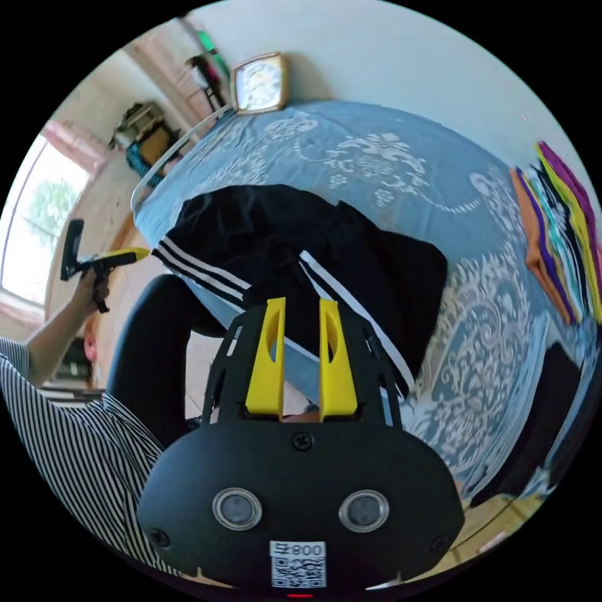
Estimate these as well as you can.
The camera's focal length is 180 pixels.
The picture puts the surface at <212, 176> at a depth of 52 cm.
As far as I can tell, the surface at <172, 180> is 63 cm from the camera.
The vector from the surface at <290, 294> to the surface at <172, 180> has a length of 98 cm.
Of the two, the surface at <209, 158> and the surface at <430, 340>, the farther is the surface at <209, 158>.
